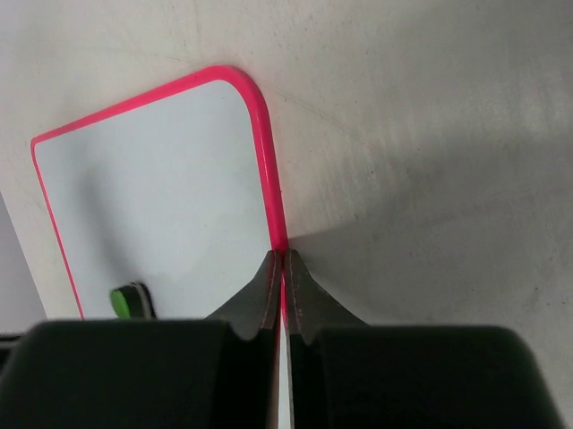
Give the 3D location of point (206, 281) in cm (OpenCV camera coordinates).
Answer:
(-4.6, 3.5, 20.0)

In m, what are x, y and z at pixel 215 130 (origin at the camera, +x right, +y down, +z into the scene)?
(-0.033, -0.041, 0.160)

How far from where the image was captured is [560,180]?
83 millimetres

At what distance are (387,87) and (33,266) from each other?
0.599 m

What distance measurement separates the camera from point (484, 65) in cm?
8.7

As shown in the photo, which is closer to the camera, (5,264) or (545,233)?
(545,233)

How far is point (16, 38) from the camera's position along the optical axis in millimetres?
299

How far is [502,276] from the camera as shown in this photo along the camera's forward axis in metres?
0.097

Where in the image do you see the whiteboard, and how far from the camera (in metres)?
[153,188], 0.211 metres

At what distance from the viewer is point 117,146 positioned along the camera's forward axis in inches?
8.94

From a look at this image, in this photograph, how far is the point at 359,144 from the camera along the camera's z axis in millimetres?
115

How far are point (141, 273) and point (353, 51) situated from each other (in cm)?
21.9

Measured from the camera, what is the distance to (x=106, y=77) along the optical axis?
213 mm

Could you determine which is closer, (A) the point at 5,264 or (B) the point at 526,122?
(B) the point at 526,122

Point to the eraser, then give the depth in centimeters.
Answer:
[124,301], 25.9 centimeters

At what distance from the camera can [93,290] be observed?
0.348 meters

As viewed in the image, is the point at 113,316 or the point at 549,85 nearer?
the point at 549,85

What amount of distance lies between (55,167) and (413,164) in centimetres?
33.5

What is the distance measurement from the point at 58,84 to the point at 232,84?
202 mm
